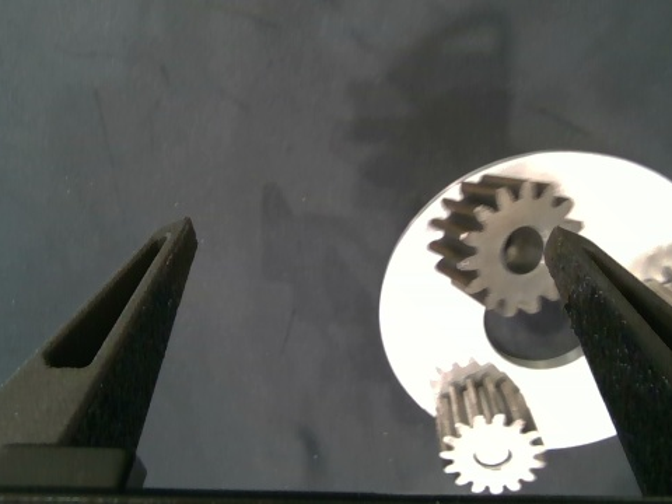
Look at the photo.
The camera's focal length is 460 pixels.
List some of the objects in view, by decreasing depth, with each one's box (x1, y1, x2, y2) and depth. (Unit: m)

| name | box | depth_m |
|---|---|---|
| metal gear | [434, 361, 546, 494] | 0.176 |
| metal gear | [430, 175, 582, 316] | 0.147 |

